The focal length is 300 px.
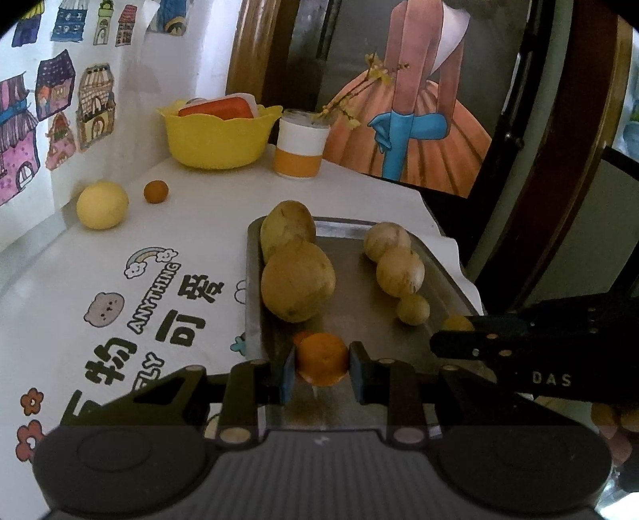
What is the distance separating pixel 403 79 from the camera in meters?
0.687

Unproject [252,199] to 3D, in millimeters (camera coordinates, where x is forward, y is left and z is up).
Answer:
(385, 93, 104)

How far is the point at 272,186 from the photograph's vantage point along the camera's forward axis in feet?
1.418

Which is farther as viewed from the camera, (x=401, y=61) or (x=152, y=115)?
(x=401, y=61)

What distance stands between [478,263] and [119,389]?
3.982ft

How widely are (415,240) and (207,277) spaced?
0.246 metres

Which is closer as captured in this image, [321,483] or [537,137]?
[321,483]

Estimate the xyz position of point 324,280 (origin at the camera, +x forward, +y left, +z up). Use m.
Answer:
(0.215, -0.002, -0.002)

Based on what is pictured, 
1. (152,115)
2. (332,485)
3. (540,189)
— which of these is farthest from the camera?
(540,189)

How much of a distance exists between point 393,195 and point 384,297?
0.303m

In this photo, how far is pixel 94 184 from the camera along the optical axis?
0.808 feet

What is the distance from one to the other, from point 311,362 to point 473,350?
0.099 m

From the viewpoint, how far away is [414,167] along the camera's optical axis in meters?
0.870

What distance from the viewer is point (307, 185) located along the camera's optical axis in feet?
1.514

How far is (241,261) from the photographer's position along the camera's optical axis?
278 millimetres

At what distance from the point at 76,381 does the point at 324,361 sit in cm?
16.7

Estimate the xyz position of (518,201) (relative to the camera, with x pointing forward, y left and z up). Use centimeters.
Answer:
(84.3, -68.9, 26.3)

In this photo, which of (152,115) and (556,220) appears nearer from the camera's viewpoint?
(152,115)

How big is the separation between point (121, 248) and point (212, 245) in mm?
100

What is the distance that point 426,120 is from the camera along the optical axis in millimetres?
770

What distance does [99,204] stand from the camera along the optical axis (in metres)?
0.247

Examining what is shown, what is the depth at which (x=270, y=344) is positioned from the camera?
202mm

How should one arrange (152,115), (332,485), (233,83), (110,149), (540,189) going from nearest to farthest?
(332,485) → (110,149) → (152,115) → (233,83) → (540,189)
